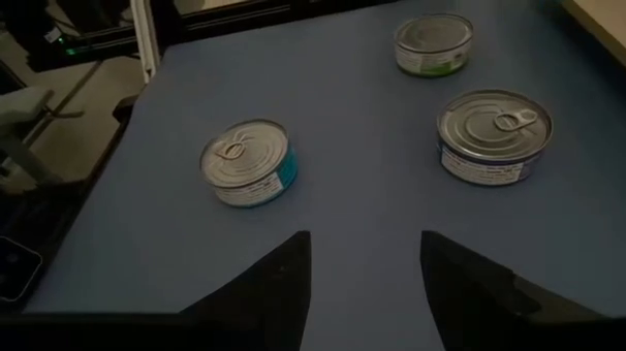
Horizontally in the photo, is the path from the tin near (494,127) to the pull-tab lid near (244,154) to the right or to the left?

Left

Would 0.1 m of travel straight ahead put the fingertips further forward than the tin near (494,127)? (yes/no)

No

